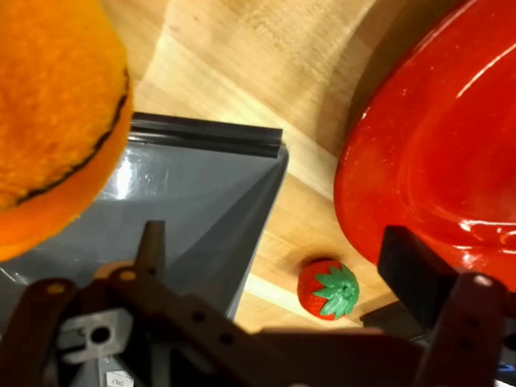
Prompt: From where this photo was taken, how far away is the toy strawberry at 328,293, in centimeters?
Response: 28cm.

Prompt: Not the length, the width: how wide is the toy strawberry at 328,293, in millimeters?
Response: 43mm.

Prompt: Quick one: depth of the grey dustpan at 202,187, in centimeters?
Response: 24cm.

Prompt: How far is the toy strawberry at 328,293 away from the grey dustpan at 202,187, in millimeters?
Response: 122mm.

